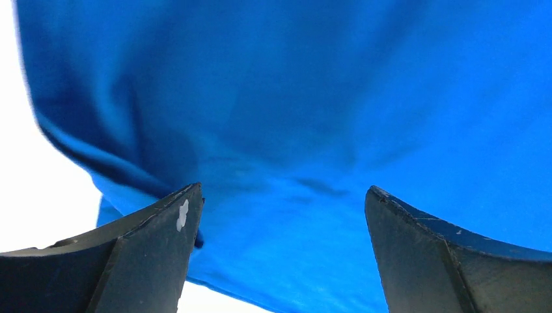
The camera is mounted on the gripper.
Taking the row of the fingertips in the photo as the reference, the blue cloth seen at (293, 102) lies above it.
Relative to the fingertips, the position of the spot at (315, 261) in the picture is lower.
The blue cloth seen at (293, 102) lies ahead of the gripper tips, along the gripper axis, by 3 cm.
